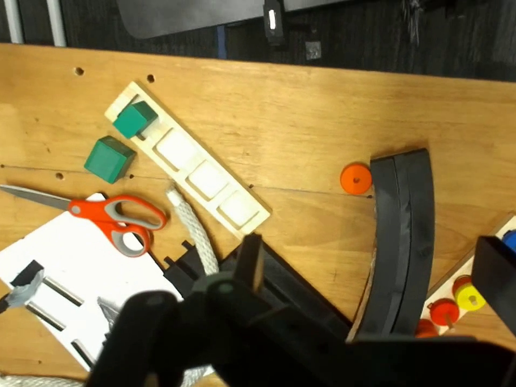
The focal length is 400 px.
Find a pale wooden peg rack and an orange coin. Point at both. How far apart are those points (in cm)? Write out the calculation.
Pale wooden peg rack: at (515, 221), depth ≈ 48.3 cm
Orange coin: at (356, 178), depth ≈ 47.2 cm
Difference across the image ≈ 20.3 cm
Depth difference = 48.3 - 47.2 = 1.1 cm
Total distance = √(difference across the image² + depth difference²) = √(20.3² + 1.1²) = 20.3 cm
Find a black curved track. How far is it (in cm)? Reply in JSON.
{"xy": [402, 216], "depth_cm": 45.5}
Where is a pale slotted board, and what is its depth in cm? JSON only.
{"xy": [207, 181], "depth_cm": 48.3}
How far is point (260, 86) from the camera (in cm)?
44.2
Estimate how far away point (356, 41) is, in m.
1.308
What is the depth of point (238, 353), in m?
0.107
